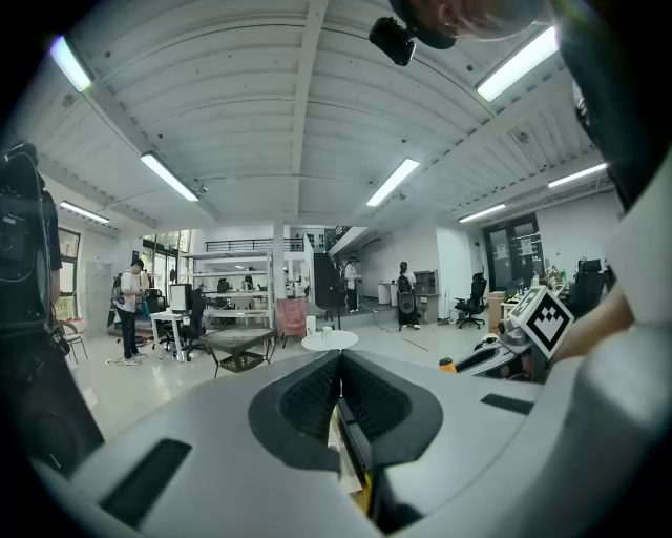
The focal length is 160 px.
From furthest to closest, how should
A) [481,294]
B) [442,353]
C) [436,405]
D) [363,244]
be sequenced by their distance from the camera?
[363,244] > [481,294] > [442,353] > [436,405]

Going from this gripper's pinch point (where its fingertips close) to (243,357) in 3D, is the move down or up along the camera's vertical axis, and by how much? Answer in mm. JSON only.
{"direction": "down", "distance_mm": 984}

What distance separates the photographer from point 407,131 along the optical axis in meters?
1.534

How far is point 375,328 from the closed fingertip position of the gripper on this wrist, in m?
3.911

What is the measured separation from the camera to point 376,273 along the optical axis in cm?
612.5

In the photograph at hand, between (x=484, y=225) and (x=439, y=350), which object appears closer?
(x=439, y=350)

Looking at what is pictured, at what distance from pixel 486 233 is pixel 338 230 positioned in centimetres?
546.1

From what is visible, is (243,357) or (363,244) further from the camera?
(363,244)

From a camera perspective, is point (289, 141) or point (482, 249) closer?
point (289, 141)

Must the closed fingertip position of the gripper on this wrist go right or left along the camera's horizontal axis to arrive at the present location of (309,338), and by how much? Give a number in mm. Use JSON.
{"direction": "left", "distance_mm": 284}

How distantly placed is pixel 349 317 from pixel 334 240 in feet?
11.942

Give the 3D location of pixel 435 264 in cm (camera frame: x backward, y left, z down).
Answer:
(-376.6, -246.2, -16.8)

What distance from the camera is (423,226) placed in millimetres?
4017

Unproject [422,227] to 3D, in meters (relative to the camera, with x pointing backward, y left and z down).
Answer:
(-4.053, -2.289, -1.204)

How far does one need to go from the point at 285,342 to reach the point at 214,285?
6659 millimetres

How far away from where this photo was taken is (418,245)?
13.914 ft

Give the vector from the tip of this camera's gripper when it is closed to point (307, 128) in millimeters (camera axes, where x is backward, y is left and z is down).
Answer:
(-1380, 398, -1733)

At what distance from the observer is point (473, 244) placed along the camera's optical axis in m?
4.144

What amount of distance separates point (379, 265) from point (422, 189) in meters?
3.423

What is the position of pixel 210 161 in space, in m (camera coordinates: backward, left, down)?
(-1.635, 1.860, -1.575)

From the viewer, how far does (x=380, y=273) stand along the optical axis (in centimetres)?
590.6

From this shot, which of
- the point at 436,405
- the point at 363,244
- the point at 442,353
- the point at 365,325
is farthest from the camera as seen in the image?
the point at 363,244

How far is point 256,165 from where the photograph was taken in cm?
197.4

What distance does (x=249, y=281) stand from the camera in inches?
186.98

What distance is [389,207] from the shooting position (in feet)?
11.429

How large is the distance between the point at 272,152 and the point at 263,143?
20.4cm

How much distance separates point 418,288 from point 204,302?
16.527 ft
